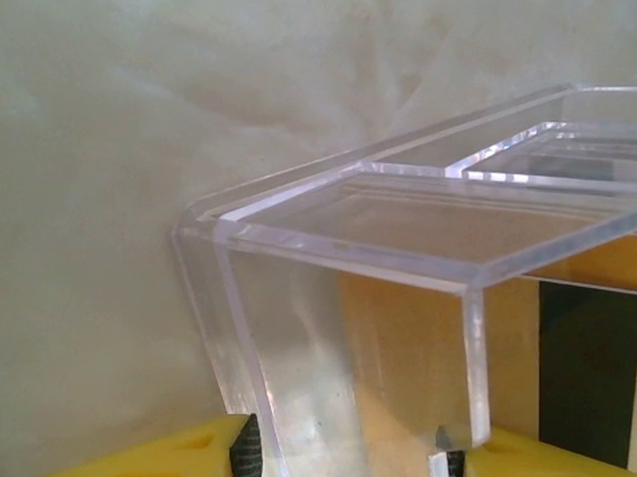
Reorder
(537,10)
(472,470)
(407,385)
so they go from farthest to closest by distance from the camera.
(537,10), (407,385), (472,470)

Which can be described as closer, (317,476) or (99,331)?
(99,331)

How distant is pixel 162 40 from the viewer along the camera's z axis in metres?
0.076

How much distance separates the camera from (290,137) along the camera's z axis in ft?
0.296

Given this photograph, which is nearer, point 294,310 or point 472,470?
point 472,470

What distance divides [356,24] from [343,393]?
7.3 centimetres

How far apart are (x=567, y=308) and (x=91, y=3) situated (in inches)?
3.09

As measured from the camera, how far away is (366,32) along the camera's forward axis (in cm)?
9.2

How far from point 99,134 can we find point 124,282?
0.074 feet

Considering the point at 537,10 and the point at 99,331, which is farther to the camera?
the point at 537,10

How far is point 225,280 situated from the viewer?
0.300 feet

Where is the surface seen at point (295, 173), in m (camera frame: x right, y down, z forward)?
(-0.004, -0.011, 0.093)

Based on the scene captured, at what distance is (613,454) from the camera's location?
78mm

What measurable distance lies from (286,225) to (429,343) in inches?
1.14

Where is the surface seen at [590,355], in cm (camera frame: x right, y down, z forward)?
(4.0, 1.7, 7.5)

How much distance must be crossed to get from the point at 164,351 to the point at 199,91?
4.3cm

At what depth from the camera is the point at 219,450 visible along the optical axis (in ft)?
0.247

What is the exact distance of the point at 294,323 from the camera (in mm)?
101

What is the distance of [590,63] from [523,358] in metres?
0.082

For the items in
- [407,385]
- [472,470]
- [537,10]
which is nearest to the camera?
[472,470]

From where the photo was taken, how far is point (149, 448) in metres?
0.077

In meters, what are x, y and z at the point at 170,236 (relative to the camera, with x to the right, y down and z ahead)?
(-0.023, 0.000, 0.085)

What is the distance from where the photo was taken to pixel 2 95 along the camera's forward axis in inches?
2.71
